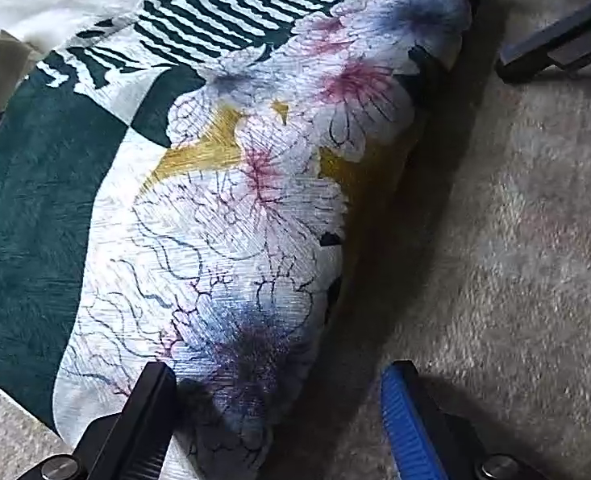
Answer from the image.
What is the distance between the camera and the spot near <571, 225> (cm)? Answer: 13.3cm
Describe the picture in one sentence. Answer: Open dark gripper jaws reach toward a floral, green and white patterned fabric beside a grey-brown carpet-like surface.
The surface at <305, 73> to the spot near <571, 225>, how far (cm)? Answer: 9.4cm
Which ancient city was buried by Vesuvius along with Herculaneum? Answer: Pompeii
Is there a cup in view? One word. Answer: No
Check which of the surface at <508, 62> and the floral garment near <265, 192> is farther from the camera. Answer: the surface at <508, 62>
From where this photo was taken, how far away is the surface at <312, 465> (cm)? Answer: 11.5cm
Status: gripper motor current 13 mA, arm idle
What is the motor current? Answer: The gripper motor current is 13 mA.
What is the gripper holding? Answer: Nothing, its jaws are open
